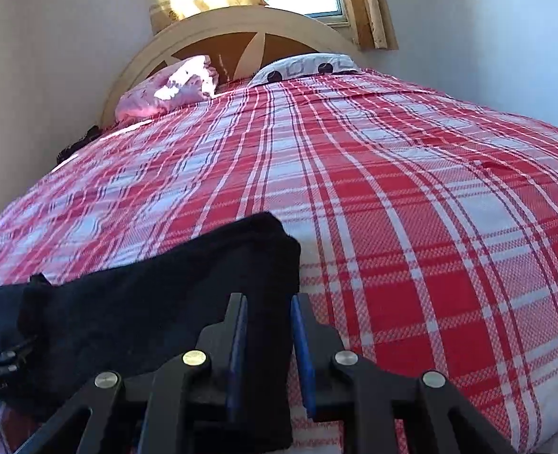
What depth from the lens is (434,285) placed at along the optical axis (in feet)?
0.550

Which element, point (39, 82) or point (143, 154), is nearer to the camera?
point (143, 154)

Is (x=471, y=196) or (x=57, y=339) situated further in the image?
(x=471, y=196)

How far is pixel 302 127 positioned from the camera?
576 mm

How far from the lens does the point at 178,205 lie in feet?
1.114

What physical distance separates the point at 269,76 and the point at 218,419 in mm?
1549

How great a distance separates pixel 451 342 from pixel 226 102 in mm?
1148

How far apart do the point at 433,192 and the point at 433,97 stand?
0.707 metres

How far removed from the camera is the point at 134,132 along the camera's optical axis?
1061mm

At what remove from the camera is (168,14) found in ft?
4.663

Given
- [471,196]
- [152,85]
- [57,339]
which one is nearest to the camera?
[57,339]

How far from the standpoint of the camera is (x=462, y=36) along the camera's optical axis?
1.331 metres

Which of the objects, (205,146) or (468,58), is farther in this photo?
(468,58)

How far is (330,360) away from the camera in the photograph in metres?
0.078

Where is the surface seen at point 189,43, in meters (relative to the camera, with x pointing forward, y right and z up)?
(1.528, -0.554, 1.169)

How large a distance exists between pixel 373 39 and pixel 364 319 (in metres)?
1.935

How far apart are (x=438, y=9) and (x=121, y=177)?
2.217 meters

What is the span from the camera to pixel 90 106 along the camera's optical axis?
168.7 centimetres

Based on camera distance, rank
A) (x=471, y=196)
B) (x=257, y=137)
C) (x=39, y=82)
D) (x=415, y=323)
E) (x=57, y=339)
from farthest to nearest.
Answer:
(x=39, y=82) > (x=257, y=137) > (x=471, y=196) > (x=57, y=339) > (x=415, y=323)

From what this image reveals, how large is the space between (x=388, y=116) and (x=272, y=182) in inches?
15.86

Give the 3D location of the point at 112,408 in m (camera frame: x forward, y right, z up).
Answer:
(0.053, -0.040, -0.045)

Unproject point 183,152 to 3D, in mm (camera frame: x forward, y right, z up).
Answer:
(602, -209, 164)

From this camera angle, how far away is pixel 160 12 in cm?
140.6
